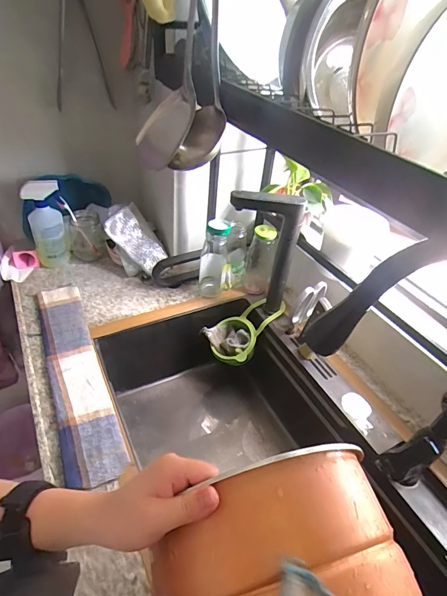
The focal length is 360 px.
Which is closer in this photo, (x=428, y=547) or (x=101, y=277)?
(x=428, y=547)

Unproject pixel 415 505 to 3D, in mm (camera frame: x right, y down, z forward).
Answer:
(303, 329, 569)

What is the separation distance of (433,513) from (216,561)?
0.461 m

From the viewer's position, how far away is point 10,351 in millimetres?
974

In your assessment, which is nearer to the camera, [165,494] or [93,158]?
[165,494]

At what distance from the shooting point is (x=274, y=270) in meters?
0.776

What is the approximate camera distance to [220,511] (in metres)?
0.274

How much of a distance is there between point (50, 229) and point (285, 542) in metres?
0.808

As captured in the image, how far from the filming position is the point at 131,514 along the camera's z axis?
27.2 centimetres

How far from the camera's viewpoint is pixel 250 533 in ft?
0.860

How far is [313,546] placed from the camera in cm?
25.5

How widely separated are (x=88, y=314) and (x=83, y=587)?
485mm

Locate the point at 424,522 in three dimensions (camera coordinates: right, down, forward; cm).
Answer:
(31.1, 34.7, 55.6)

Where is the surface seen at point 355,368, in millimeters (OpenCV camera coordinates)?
(268, 142, 728)

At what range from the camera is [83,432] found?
567 mm

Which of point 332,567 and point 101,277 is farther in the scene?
point 101,277

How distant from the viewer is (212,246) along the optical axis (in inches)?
31.06

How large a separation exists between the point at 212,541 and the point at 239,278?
2.145 feet

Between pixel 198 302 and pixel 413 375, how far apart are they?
1.597ft

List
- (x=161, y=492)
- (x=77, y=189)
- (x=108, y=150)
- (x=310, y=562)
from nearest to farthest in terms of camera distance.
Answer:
(x=310, y=562) < (x=161, y=492) < (x=77, y=189) < (x=108, y=150)

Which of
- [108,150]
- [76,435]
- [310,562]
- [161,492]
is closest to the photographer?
[310,562]

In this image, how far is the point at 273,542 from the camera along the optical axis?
25.7cm

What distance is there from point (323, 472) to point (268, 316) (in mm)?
530
